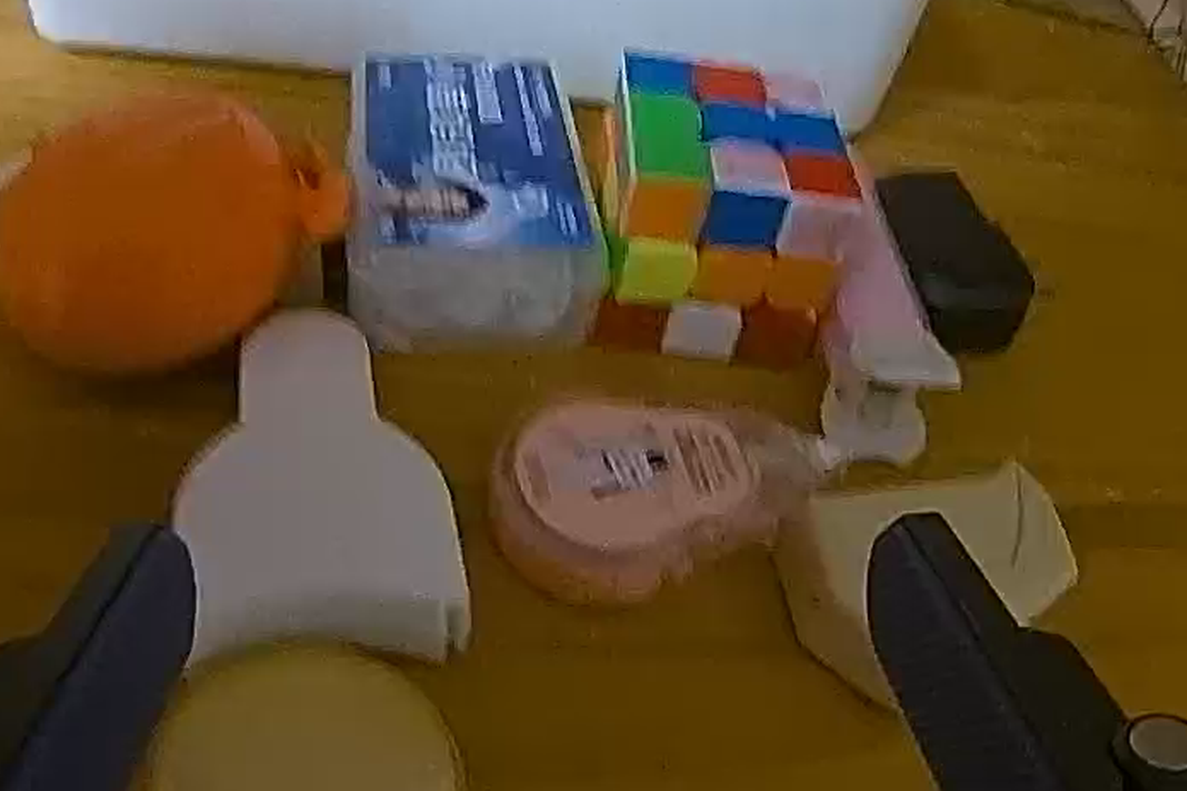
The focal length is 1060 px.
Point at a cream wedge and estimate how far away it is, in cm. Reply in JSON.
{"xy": [844, 562], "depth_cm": 19.3}
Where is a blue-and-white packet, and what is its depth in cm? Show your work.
Pixel: (470, 180)
Edges: (349, 202), (593, 202)
Size in pixels = 593 - 349 = 244 px
True size ~ 5.8 cm
Depth = focal length * true size / size in pixels = 1060 * 5.8 / 244 = 25.2 cm
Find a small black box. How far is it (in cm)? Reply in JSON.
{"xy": [957, 240], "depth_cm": 27.6}
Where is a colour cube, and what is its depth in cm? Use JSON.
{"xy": [726, 205], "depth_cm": 23.1}
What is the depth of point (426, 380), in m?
0.25
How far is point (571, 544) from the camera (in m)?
0.20
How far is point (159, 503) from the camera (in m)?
0.21
